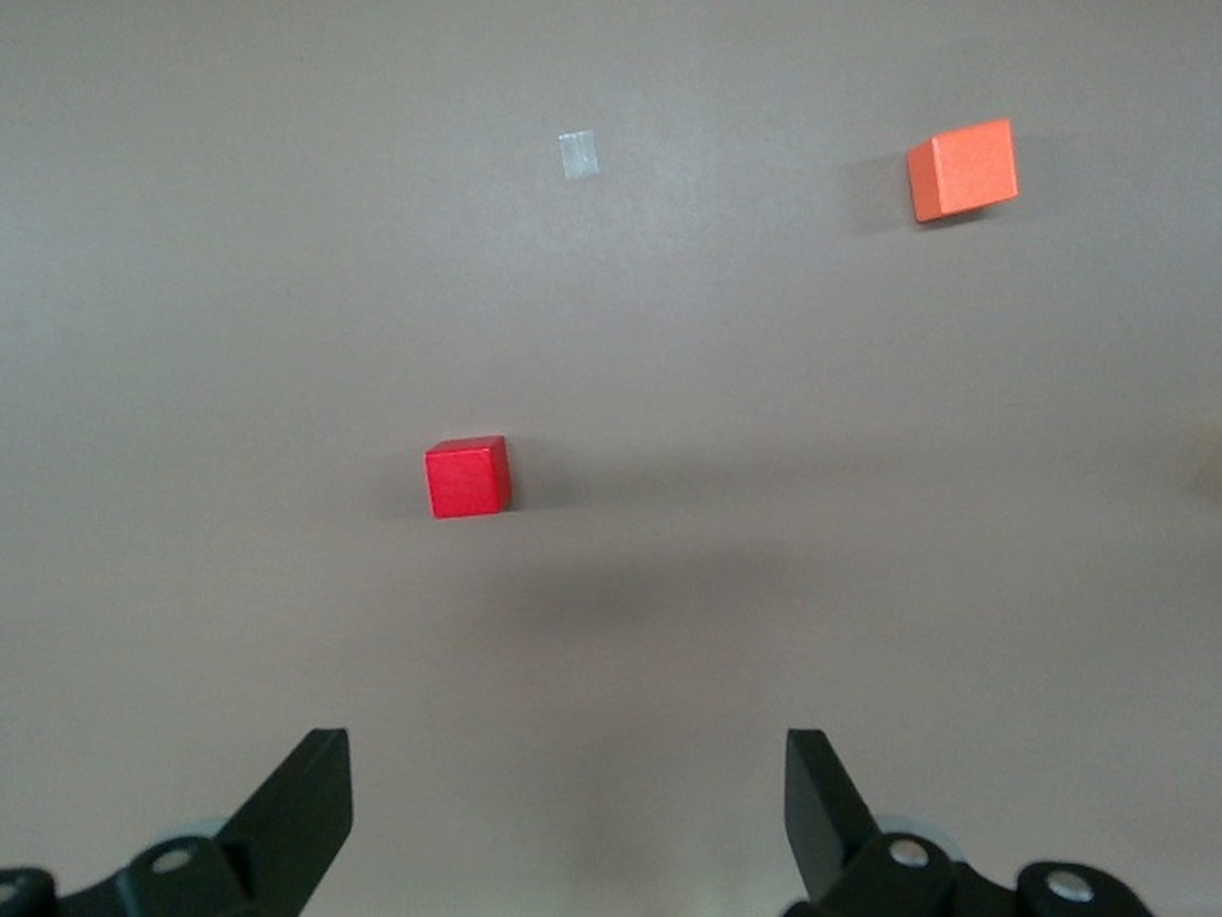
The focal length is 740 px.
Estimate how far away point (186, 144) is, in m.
0.524
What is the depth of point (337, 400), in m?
0.557
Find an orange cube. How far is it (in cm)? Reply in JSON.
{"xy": [961, 170], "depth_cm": 47.4}
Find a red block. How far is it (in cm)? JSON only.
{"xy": [468, 469], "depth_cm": 51.0}
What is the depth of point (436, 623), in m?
0.589
